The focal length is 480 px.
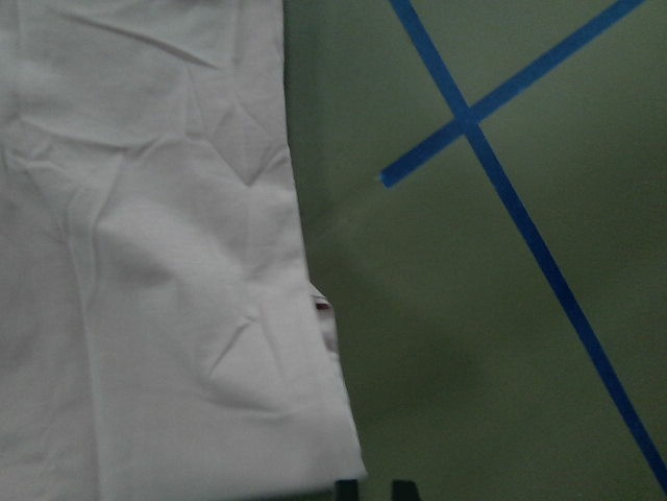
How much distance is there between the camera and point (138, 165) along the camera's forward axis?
21.7 cm

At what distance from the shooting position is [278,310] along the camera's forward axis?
0.695 ft

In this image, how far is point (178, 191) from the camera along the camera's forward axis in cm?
22.0

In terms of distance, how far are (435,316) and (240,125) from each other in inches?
5.63

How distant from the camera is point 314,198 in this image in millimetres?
243

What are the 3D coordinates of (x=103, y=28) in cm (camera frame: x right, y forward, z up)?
(-10.2, 21.1, 9.7)

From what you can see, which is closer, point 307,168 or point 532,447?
point 307,168

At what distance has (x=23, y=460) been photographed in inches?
8.33

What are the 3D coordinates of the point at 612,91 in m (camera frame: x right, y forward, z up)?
(0.156, 0.270, 0.089)

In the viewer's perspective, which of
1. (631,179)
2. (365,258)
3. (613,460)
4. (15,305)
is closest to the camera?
(15,305)

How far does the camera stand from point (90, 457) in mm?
212

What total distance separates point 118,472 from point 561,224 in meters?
0.254

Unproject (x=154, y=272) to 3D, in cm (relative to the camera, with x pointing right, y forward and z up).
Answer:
(-7.9, 21.0, -1.0)

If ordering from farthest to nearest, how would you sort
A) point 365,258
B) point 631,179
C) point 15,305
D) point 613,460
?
1. point 613,460
2. point 631,179
3. point 365,258
4. point 15,305

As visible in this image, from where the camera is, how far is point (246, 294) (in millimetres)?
215

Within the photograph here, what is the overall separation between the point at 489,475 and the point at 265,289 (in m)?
0.176

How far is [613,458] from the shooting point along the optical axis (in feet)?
0.973

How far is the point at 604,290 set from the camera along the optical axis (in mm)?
276

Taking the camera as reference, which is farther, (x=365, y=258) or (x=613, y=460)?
(x=613, y=460)

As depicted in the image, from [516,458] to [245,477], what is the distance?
170 millimetres

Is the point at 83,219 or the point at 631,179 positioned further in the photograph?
the point at 631,179

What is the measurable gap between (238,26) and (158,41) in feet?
0.120

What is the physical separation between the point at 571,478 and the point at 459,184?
192mm
